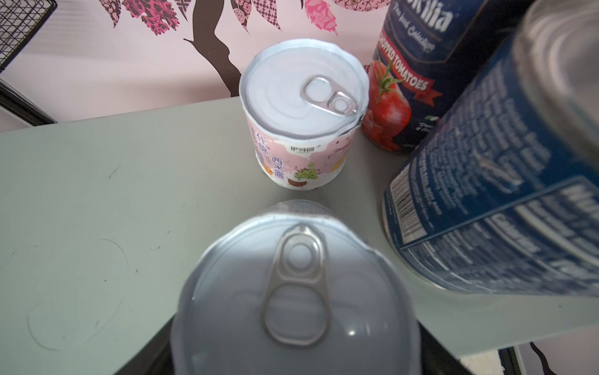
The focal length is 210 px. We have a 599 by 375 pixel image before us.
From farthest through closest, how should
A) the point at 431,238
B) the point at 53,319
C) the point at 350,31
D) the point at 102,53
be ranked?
the point at 102,53
the point at 350,31
the point at 53,319
the point at 431,238

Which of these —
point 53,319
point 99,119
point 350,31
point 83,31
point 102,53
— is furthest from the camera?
point 102,53

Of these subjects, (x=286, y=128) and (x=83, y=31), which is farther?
(x=83, y=31)

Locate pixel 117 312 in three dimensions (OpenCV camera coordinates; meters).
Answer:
(-0.107, 0.078, 0.130)

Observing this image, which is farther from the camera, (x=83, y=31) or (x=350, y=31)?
(x=83, y=31)

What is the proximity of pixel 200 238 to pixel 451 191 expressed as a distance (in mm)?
146

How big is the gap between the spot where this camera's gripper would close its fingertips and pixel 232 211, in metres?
0.079

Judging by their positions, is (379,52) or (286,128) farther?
(379,52)

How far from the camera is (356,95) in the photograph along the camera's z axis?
0.119m

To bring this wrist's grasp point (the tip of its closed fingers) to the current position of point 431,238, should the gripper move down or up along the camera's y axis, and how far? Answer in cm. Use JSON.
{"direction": "up", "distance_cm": 2.3}

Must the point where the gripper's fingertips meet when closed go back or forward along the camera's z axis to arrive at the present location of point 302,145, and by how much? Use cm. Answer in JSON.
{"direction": "forward", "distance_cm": 1.7}

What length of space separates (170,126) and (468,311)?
0.827 ft

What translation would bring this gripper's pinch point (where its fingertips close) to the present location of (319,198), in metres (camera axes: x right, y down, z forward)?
(0.023, -0.036, 0.064)

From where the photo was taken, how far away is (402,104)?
0.133m

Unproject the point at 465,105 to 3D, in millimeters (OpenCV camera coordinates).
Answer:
(65, -25, 78)

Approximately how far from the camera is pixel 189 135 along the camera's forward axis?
18.3 centimetres

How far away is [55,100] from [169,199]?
69.4cm

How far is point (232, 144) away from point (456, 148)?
15.1 centimetres

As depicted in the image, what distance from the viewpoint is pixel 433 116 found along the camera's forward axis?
0.131 metres

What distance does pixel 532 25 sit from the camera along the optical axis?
0.060 metres

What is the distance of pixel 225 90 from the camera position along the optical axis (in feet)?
1.621

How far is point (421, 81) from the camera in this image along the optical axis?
0.380ft

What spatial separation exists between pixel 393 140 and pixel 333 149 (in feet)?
0.218

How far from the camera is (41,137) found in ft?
0.605

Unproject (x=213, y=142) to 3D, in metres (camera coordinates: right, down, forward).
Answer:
(-0.065, -0.029, 0.180)

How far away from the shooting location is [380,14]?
0.335 m

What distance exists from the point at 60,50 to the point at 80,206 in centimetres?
49.5
